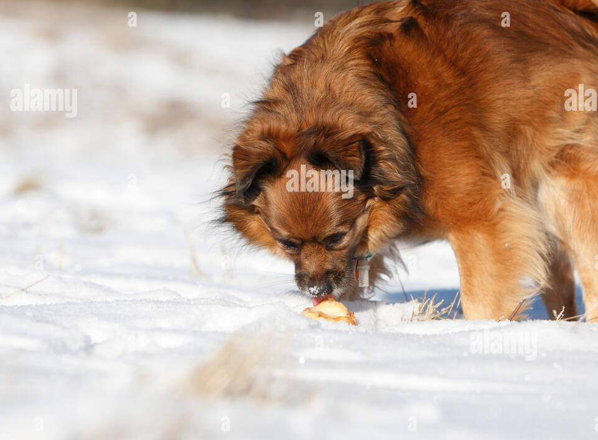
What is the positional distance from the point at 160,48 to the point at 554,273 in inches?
499

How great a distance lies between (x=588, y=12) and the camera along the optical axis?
4.05 meters

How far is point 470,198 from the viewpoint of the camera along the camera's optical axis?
3.37 m

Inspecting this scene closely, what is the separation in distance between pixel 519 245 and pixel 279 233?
1.22m

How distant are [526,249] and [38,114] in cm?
1053

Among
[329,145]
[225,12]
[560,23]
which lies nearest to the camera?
[329,145]

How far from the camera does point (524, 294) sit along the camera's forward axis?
3.57 meters

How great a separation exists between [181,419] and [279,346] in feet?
2.10

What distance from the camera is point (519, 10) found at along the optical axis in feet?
12.3

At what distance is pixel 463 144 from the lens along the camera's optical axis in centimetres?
336

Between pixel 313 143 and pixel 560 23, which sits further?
pixel 560 23

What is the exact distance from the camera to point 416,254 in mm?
6393

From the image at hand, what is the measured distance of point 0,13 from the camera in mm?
15278

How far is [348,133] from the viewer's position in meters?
3.22

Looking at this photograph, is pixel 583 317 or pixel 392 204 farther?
pixel 583 317

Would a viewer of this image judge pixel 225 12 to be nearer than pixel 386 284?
No

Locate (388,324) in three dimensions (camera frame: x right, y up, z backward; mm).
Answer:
(438, -511, -3390)

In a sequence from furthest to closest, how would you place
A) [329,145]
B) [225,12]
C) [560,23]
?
[225,12] > [560,23] > [329,145]

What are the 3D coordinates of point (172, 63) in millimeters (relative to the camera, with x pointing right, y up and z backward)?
(-2708, 3338, -14890)

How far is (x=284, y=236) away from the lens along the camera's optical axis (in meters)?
3.38

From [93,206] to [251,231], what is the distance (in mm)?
3914

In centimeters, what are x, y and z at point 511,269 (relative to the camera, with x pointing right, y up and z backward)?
(108, -25, -351)

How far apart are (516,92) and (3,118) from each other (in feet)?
33.4
